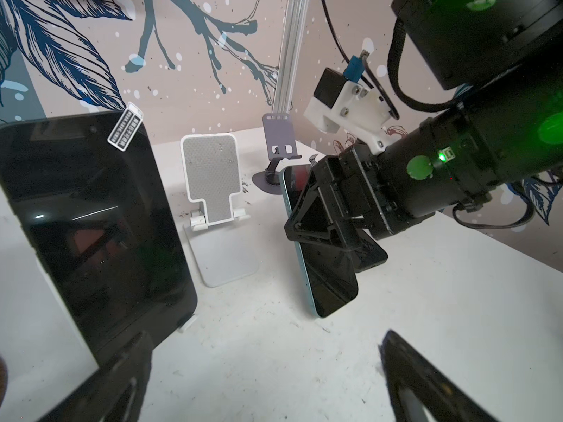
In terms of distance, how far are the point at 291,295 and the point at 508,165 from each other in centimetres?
20.7

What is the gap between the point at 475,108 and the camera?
0.141 m

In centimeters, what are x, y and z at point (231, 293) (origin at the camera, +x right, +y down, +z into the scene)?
(-5.5, 8.3, 25.6)

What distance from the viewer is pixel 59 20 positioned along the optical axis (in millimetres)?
344

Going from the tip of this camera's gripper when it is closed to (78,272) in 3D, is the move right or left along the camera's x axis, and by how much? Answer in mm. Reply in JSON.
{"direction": "left", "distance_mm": 104}

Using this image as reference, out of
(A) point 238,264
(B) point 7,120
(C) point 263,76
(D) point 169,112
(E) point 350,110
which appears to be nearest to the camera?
(E) point 350,110

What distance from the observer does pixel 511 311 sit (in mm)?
320

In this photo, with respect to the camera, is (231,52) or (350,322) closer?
(350,322)

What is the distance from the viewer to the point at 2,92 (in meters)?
0.332

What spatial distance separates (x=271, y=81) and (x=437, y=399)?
2.493 ft

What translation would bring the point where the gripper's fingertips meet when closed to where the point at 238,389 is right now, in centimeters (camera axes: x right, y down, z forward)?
(-2.7, 8.4, 9.5)

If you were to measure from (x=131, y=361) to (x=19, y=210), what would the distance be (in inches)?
3.51

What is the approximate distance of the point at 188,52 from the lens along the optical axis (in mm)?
503

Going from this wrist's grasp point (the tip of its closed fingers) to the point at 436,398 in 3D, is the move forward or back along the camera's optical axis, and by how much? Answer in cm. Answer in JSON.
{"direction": "back", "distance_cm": 2.5}

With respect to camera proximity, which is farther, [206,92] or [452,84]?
[206,92]

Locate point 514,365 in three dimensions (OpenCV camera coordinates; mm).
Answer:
(234, 146, 261)

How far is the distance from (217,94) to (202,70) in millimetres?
67

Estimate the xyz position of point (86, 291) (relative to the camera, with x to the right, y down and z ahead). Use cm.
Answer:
(-11.0, 4.2, 12.6)

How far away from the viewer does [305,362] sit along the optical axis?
0.716 feet

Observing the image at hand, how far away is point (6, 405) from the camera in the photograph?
15.1cm

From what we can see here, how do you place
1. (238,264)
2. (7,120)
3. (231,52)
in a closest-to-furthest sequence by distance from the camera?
(238,264) → (7,120) → (231,52)

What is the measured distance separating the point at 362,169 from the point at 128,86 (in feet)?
1.662

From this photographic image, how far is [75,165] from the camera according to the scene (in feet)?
0.381

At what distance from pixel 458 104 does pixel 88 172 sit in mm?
217

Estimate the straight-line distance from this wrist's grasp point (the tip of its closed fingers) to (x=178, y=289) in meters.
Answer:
0.106

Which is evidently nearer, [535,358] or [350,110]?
[350,110]

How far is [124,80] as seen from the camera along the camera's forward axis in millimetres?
441
